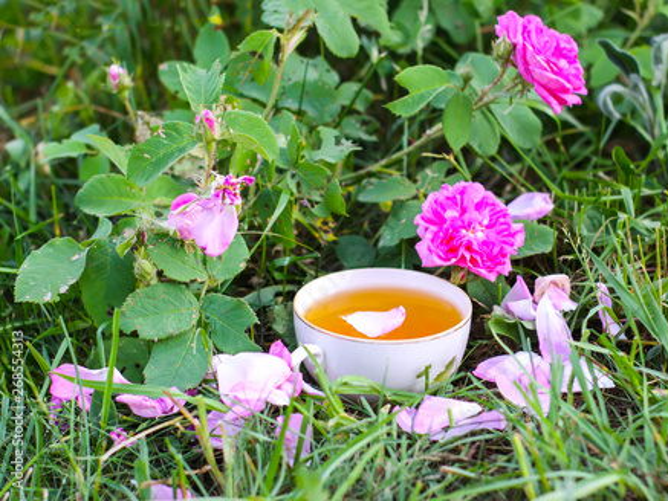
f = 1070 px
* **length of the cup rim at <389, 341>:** 9.8 cm
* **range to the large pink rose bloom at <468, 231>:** 60.9 cm
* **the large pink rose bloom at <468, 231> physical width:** 5.9 cm
